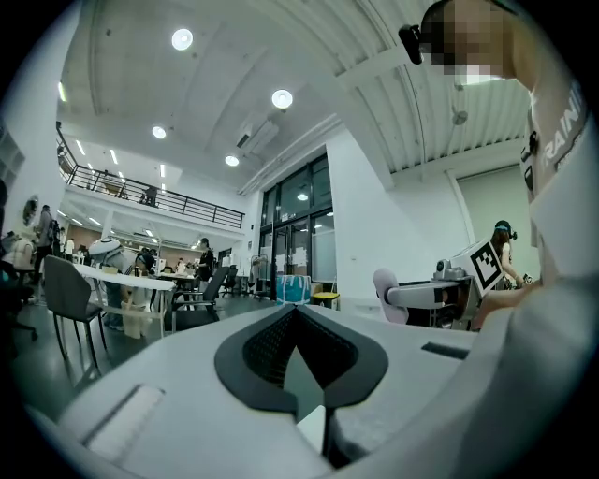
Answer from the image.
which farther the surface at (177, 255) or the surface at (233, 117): The surface at (177, 255)
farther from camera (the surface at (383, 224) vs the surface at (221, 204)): The surface at (221, 204)
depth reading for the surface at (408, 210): 206 centimetres
